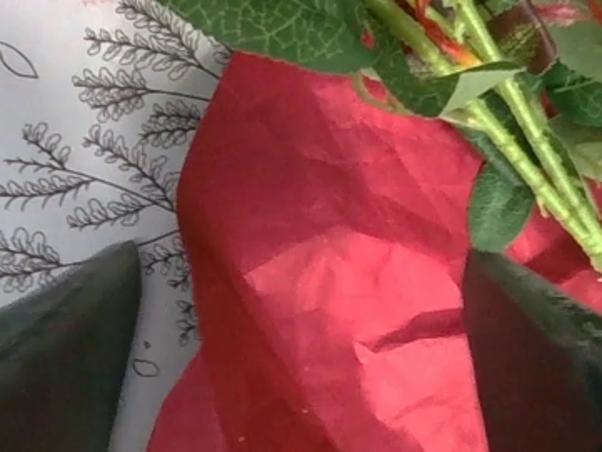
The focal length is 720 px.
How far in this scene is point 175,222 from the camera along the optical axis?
16.7 centimetres

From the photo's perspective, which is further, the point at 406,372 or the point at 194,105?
the point at 406,372

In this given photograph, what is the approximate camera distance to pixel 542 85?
19.2 centimetres

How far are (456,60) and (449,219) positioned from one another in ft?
0.17

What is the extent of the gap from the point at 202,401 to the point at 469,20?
10.4 centimetres

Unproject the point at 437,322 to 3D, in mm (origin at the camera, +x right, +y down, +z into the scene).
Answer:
(38, 26, 199)

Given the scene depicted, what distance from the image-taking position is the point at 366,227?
0.18m

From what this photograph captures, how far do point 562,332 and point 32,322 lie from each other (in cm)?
7.3

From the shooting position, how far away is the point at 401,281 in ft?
0.62

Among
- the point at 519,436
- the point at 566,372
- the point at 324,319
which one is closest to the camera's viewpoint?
the point at 566,372

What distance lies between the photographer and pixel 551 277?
213mm

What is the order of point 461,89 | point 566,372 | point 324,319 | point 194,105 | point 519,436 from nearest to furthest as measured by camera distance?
point 566,372 → point 519,436 → point 461,89 → point 194,105 → point 324,319

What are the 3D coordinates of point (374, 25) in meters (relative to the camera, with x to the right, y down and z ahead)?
(0.015, -0.041, 0.144)

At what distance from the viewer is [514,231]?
0.20m

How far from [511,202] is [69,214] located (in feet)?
0.38

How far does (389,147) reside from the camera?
0.18 metres

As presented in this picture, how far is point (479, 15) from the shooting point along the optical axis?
15.8 centimetres

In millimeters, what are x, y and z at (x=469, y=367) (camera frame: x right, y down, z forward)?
(48, 40, 208)

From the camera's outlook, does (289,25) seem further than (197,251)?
No

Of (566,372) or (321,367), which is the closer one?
(566,372)

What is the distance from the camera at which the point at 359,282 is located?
0.609 ft

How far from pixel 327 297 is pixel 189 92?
2.43 inches
